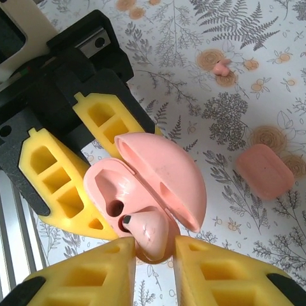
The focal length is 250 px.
Input: Check whether the small pink rounded block at (265, 171) lies at a greater depth than pixel (18, 174).
Output: yes
Input: how far away is the case at (118, 188) from the camera in this shot
Answer in cm.
Output: Looks like 10.5 cm.
Input: Tell me the distance between the small pink rounded block at (265, 171) and the case at (118, 188). Answer in cm.
Output: Roughly 21.0 cm in a straight line.
